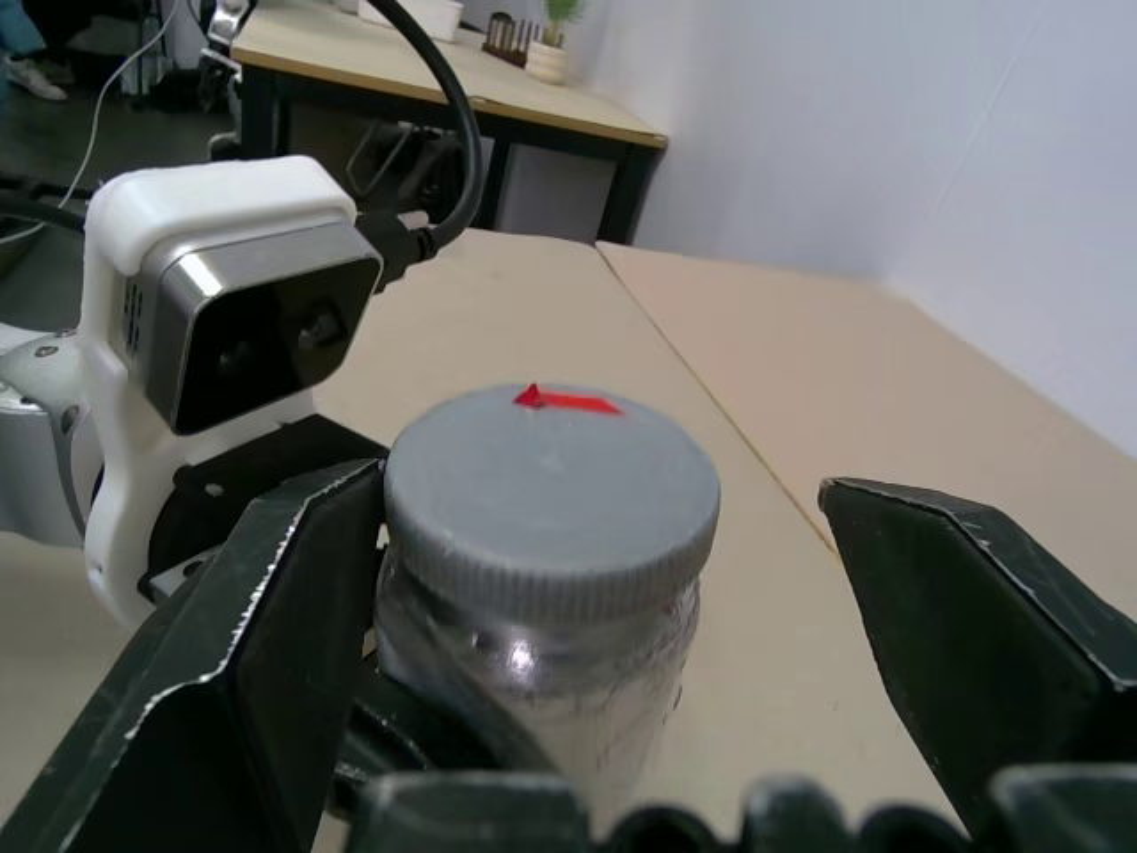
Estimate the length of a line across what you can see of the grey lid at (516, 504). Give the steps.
Physical size ≈ 4.2 cm
Opposite edges: (386, 504), (718, 504)
Size in pixels = 718 − 386 = 332 px
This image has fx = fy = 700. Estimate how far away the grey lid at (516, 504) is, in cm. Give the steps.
Depth = focal length × physical size / size in pixels = 700 × 4.2 / 332 = 8.9 cm
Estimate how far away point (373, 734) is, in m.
0.105
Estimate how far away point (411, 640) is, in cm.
9.3
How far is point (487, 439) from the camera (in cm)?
9.7
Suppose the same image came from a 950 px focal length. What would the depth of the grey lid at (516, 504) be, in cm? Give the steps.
Depth = focal length × physical size / size in pixels = 950 × 4.2 / 332 = 12.0 cm
